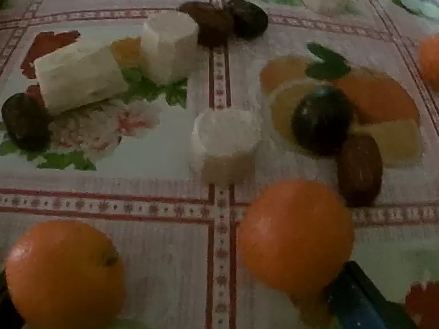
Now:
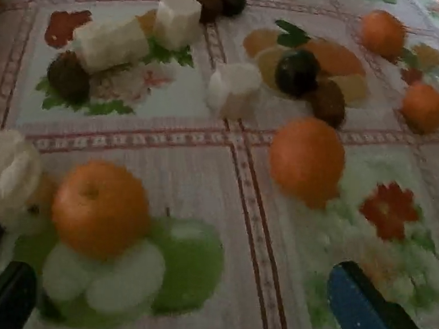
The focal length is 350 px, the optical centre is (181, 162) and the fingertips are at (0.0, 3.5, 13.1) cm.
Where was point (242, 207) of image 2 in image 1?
[206, 313]
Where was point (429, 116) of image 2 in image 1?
out of view
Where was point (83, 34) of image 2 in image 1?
[40, 67]
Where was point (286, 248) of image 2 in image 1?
out of view
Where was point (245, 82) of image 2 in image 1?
[233, 138]
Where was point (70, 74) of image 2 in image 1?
[23, 117]
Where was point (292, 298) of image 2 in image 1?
out of view
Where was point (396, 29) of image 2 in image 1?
out of view
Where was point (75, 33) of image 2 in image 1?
[37, 64]
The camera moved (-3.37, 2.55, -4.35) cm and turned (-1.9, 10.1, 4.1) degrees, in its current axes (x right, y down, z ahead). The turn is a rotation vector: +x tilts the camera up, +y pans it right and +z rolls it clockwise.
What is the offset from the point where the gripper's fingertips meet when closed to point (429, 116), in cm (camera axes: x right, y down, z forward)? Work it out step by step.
Match in image 1: out of view, so can't triangulate
Depth by eye ~ 17.5 cm
Right of the camera ~ 15.2 cm
Down from the camera ~ -2.8 cm
From the fingertips = (right, down, depth) - fingertips = (15.2, -2.8, 17.5) - (0.0, 3.5, 13.1) = (15.2, -6.3, 4.4) cm
Would the fingertips close on that exact spot? no
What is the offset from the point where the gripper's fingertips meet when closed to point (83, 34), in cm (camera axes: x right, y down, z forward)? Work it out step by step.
Match in image 1: (40, 67)
Lens distortion: significant, but it mostly cancels in the depth
Corrected for the turn = (40, 67) rotated by (1.9, -10.1, -4.1) degrees = (-48, 58)
Shift in x = -48 - 83 = -131 px
Pixels from centre = -48 - 181 = -229 px
Depth = (focal length * move right - pixels from centre * move ahead) / shift = (350 * (-3.37) - (-229) * (-4.35)) / (-131) = (-1179.5 - 996.15) / (-131) = -2175.65 / (-131) = 16.6 cm
Right of the camera ~ -5.1 cm
Down from the camera ~ -6.5 cm
From the fingertips = (right, down, depth) - fingertips = (-5.1, -6.5, 16.6) - (0.0, 3.5, 13.1) = (-5.1, -10.0, 3.5) cm
Would the fingertips close on that exact spot? no
